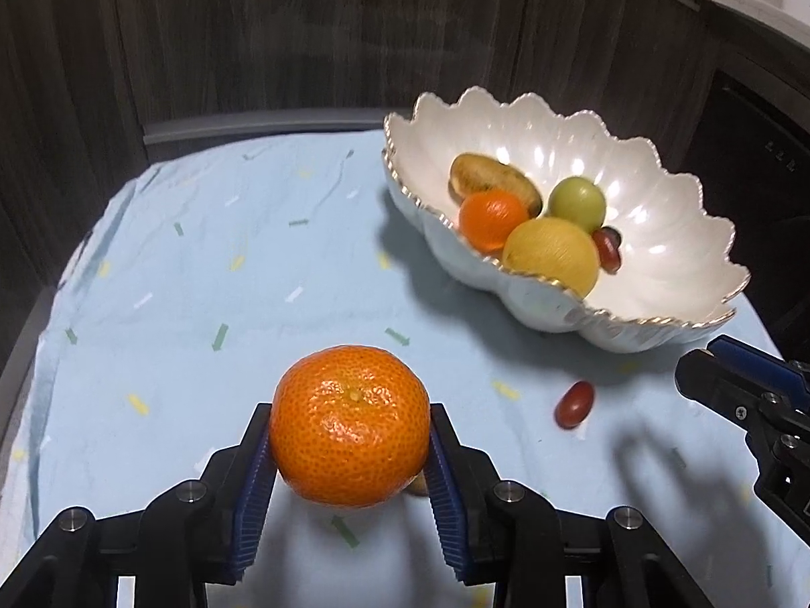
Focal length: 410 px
Input: Planning a pinch grasp: is the large orange mandarin near <348, 430> narrower than the 2 cm finger gap? True or false?
Output: false
Input: which is deeper the large orange mandarin near <348, 430> or the green fruit near <575, 200>
Output: the green fruit
